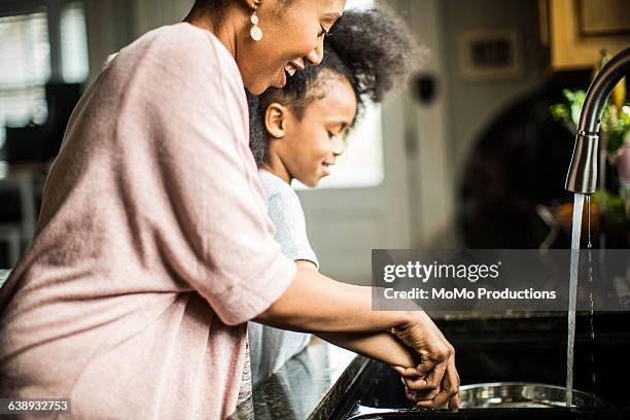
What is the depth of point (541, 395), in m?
1.121
